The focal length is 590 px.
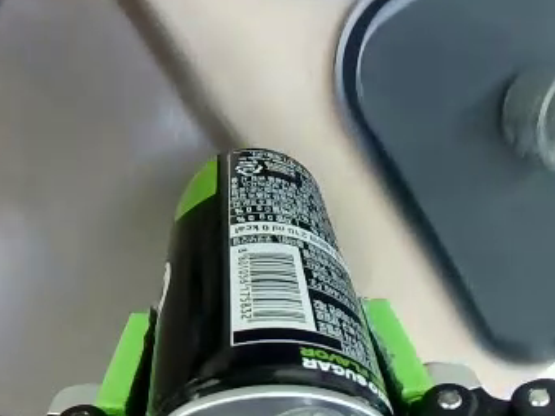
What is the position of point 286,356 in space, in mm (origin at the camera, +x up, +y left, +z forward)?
(-25, -2, 98)

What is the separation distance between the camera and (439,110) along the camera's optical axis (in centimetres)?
32.3

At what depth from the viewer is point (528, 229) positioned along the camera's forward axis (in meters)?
0.345

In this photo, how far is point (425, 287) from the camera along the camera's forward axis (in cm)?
35.5

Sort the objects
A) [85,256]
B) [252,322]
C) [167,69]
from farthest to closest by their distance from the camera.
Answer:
1. [85,256]
2. [167,69]
3. [252,322]

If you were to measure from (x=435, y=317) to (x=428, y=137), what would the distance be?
115 mm

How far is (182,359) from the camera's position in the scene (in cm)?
10.4

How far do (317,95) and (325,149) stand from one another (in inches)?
1.20

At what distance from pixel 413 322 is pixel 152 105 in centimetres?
20.6

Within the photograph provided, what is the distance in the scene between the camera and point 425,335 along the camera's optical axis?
0.365m

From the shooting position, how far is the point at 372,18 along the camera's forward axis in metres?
0.308

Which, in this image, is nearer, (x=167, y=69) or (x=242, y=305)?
(x=242, y=305)

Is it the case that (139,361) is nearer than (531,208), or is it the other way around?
(139,361)

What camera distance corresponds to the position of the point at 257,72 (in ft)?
1.036

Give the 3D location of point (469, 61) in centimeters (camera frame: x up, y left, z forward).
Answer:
(8.1, -10.9, 31.6)

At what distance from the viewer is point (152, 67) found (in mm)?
309

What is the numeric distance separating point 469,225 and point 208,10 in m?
0.196

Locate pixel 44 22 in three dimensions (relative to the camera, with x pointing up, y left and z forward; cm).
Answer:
(10.2, 12.9, 29.9)

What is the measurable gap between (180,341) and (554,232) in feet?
1.006

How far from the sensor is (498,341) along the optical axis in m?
0.363

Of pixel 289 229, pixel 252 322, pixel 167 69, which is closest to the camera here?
pixel 252 322

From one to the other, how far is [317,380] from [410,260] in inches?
10.45

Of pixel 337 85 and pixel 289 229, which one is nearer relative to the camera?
pixel 289 229
